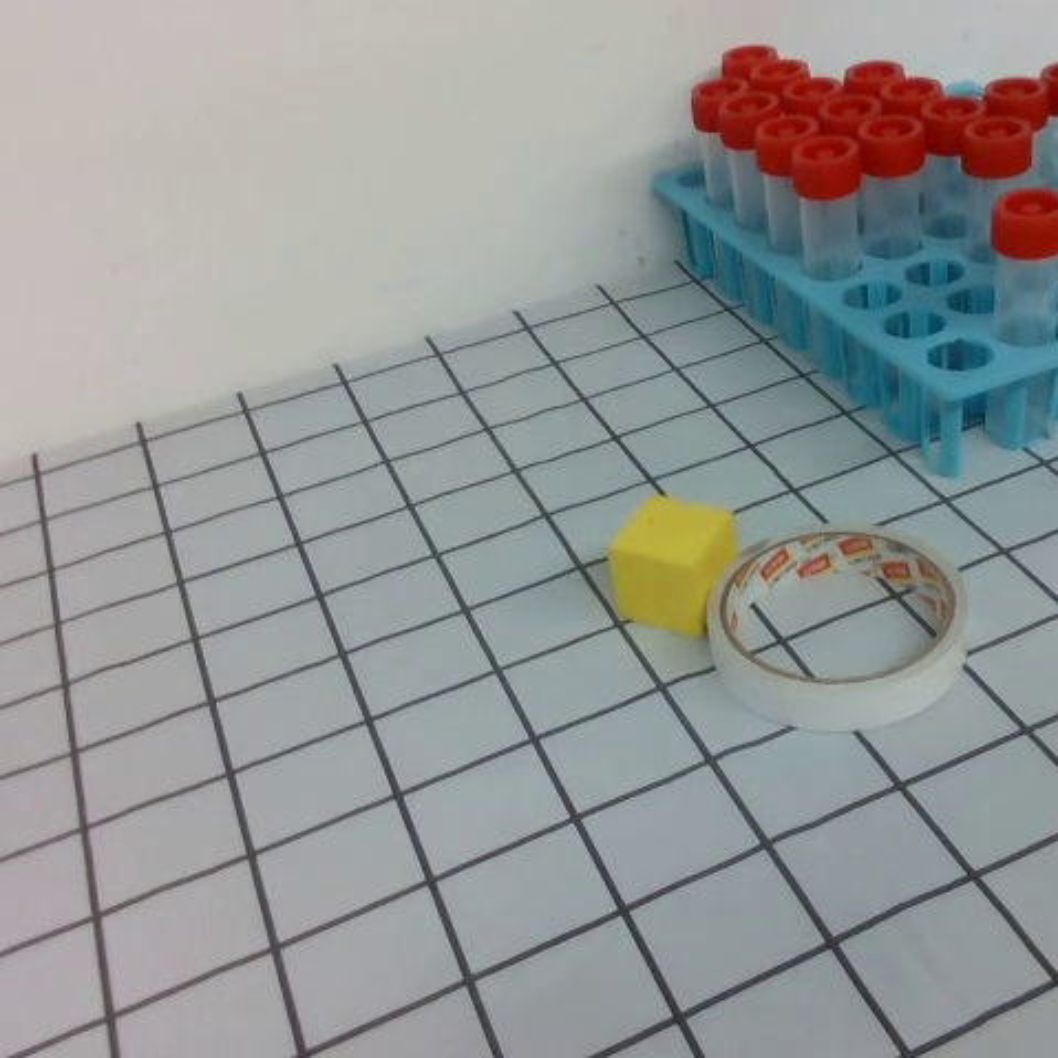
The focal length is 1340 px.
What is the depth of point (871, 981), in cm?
37.1
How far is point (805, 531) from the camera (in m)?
0.51
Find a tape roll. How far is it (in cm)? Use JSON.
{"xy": [880, 699], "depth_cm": 44.4}
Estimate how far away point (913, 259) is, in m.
0.62
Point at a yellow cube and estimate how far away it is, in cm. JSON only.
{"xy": [670, 555], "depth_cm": 47.6}
